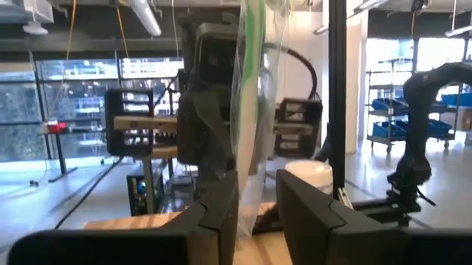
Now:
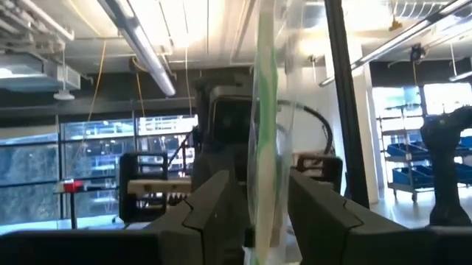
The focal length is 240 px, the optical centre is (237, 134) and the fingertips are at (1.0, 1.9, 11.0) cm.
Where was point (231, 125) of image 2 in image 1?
[217, 64]
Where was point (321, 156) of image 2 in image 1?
[304, 100]
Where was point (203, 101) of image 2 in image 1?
[189, 39]
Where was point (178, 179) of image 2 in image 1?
[164, 118]
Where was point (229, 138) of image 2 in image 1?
[215, 79]
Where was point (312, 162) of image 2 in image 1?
[294, 106]
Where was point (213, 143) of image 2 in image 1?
[199, 82]
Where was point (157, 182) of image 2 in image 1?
[143, 119]
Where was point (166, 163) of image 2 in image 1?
[151, 102]
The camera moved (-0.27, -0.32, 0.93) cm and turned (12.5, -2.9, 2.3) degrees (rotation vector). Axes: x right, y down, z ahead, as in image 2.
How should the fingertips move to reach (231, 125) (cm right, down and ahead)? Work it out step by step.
Same point in image 1: (217, 64)
Lens distortion: small
Without the rotation = (217, 64) rotated by (-12.5, 2.9, -2.3) degrees = (228, 119)
Shift in y = 119 - 125 = -6 px, too small to triangulate
Estimated depth ~ 20.8 cm
Right of the camera = (x - centre x) * depth / focal length = (231 - 237) * 20.8 / 240 = -0.5 cm
Down from the camera = (y - centre y) * depth / focal length = (125 - 134) * 20.8 / 240 = -0.8 cm
From the fingertips = (right, down, depth) - fingertips = (-0.5, -0.8, 20.8) - (1.0, 1.9, 11.0) = (-1.5, -2.7, 9.8) cm
Between the fingers? no
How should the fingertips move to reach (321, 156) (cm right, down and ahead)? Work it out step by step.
Same point in image 1: (304, 100)
Lens distortion: small
Without the rotation = (304, 100) rotated by (-12.5, 2.9, -2.3) degrees = (316, 150)
Shift in y = 150 - 156 = -6 px, too small to triangulate
Estimated depth ~ 20.9 cm
Right of the camera = (x - centre x) * depth / focal length = (321 - 237) * 20.9 / 240 = 7.3 cm
Down from the camera = (y - centre y) * depth / focal length = (156 - 134) * 20.9 / 240 = 1.9 cm
From the fingertips = (right, down, depth) - fingertips = (7.3, 1.9, 20.9) - (1.0, 1.9, 11.0) = (6.3, 0.0, 9.9) cm
Between the fingers? no
